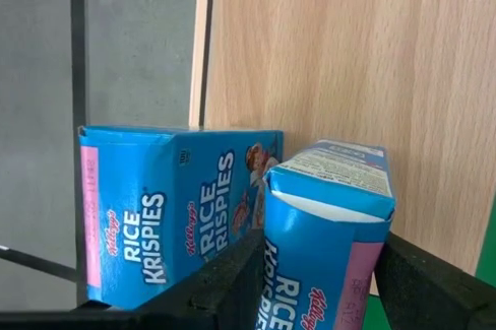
Gripper needs to face the blue cereal box at [175, 183]. What's the shift across and up/down?
=> 5.0 cm to the left, then 1.7 cm up.
Determine the axial distance between the fingertips and the blue cereal box at [175, 183].
=> 1.3 cm.
